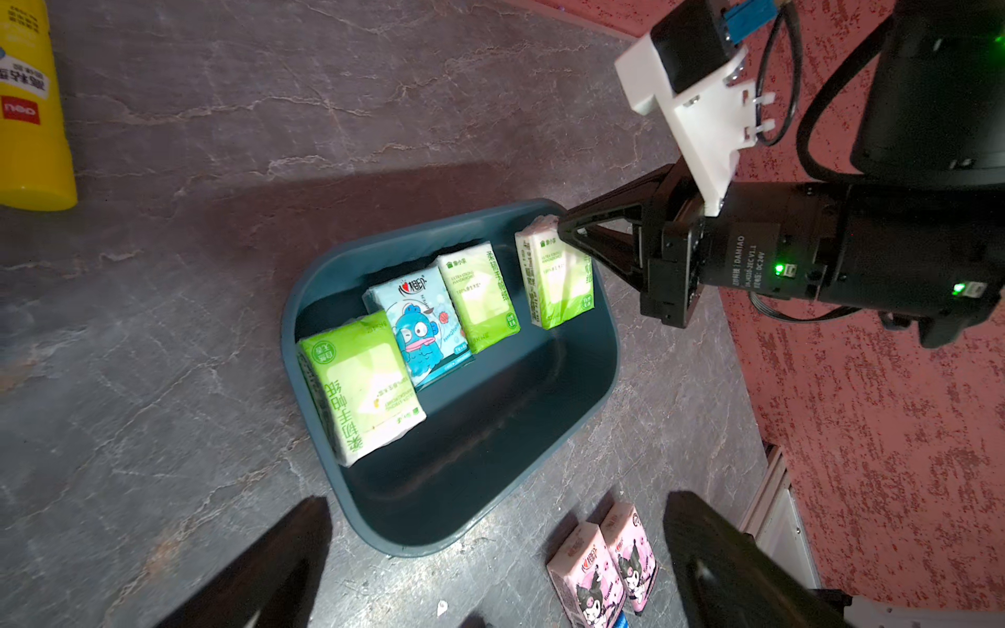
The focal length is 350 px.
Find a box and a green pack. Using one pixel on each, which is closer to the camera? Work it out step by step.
Box: pixel (581, 568), depth ≈ 29.5 cm
Green pack: pixel (368, 406), depth ≈ 20.8 cm
Compare the depths: 20.8 < 29.5
Answer: green pack
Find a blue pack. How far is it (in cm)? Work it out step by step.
Position in the image: (413, 297)
Edge pixels: (397, 278), (442, 375)
Size in pixels = √((442 − 397)² + (375 − 278)²) = 107 px
Real size ≈ 6.9 cm
Distance from the camera = focal length × real size / size in pixels = 350 × 6.9 / 107 = 22.6 cm
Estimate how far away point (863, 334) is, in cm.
53.5
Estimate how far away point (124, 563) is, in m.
0.166
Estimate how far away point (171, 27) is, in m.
0.209
